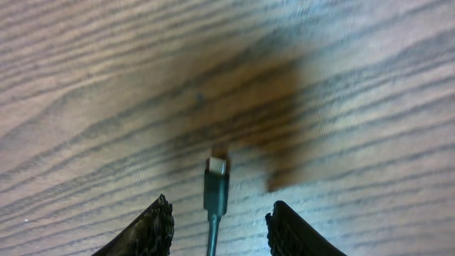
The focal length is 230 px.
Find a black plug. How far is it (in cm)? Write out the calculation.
Position in the image: (217, 175)
Edges: (204, 206), (226, 206)
Span in pixels = 226 - 204 = 22 px
Physical span ~ 1.1 cm
Distance from the camera = focal length * physical span / span in pixels = 230 * 1.1 / 22 = 11.5 cm
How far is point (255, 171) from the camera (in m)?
0.107
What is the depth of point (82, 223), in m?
0.131
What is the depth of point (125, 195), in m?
0.121
